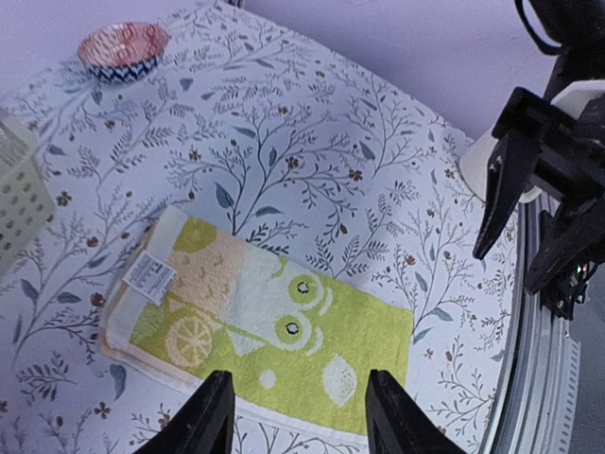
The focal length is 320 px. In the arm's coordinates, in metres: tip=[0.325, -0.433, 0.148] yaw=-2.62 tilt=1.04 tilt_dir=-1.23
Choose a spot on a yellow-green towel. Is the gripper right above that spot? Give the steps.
Yellow-green towel: at (301, 338)
Going straight down, the gripper lands at: (245, 395)
Error right in the picture ≈ 0.041 m
Error up in the picture ≈ 0.046 m
Picture right, in the arm's axes = (cos(yaw), sin(yaw)) = (cos(-2.62), sin(-2.62)) = (-0.867, -0.498)
Picture up, in the arm's axes = (-sin(yaw), cos(yaw)) = (0.498, -0.867)
Move = error right × picture right + error up × picture up = 0.041 × (-0.867, -0.498) + 0.046 × (0.498, -0.867) = (-0.013, -0.060) m
Target = tip + move = (0.325, -0.433) + (-0.013, -0.060) = (0.312, -0.493) m
Length of the move = √((-0.013)² + (-0.060)²) = 0.061 m
Lined up (within 0.02 m)? 0.061 ≥ 0.02, so no
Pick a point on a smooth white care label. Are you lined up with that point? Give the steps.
Smooth white care label: at (149, 276)
Going straight down, the gripper lands at: (245, 395)
Error right in the picture ≈ -0.080 m
Error up in the picture ≈ 0.079 m
Picture right, in the arm's axes = (cos(yaw), sin(yaw)) = (cos(-2.62), sin(-2.62)) = (-0.867, -0.498)
Picture up, in the arm's axes = (-sin(yaw), cos(yaw)) = (0.498, -0.867)
Move = error right × picture right + error up × picture up = -0.080 × (-0.867, -0.498) + 0.079 × (0.498, -0.867) = (0.109, -0.029) m
Target = tip + move = (0.325, -0.433) + (0.109, -0.029) = (0.434, -0.462) m
Length of the move = √(0.109² + (-0.029)²) = 0.113 m
Lined up (within 0.02 m)? 0.113 ≥ 0.02, so no
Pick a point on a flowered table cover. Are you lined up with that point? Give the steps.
Flowered table cover: at (259, 131)
Going straight down, the gripper lands at: (245, 395)
Error right in the picture ≈ -0.004 m
Error up in the picture ≈ 0.278 m
Picture right, in the arm's axes = (cos(yaw), sin(yaw)) = (cos(-2.62), sin(-2.62)) = (-0.867, -0.498)
Picture up, in the arm's axes = (-sin(yaw), cos(yaw)) = (0.498, -0.867)
Move = error right × picture right + error up × picture up = -0.004 × (-0.867, -0.498) + 0.278 × (0.498, -0.867) = (0.142, -0.239) m
Target = tip + move = (0.325, -0.433) + (0.142, -0.239) = (0.467, -0.672) m
Length of the move = √(0.142² + (-0.239)²) = 0.278 m
Lined up (within 0.02 m)? 0.278 ≥ 0.02, so no
